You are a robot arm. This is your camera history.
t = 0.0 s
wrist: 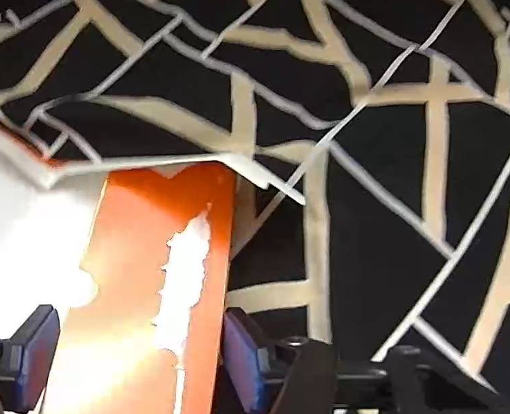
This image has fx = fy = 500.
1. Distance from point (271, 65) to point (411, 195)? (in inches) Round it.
3 inches
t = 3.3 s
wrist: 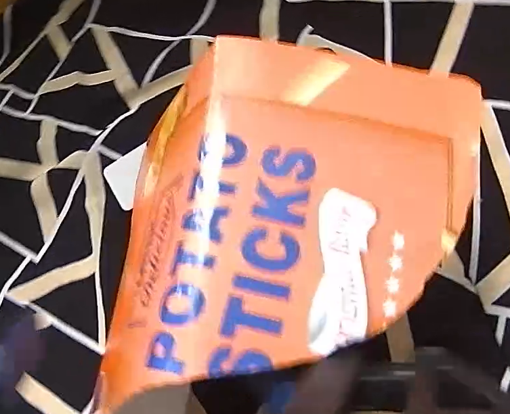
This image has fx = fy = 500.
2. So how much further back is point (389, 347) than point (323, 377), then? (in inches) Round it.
4 inches
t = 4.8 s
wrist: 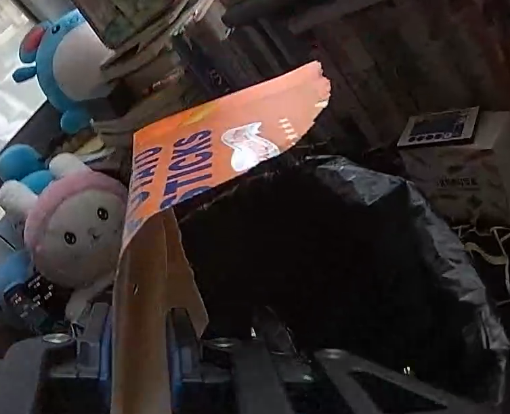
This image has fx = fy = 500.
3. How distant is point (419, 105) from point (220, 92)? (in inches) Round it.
9 inches
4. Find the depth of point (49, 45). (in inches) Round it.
30 inches
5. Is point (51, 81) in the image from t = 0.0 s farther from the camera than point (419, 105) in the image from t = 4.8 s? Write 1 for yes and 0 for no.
0
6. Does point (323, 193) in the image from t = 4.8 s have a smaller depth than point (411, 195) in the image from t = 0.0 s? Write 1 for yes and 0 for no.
0
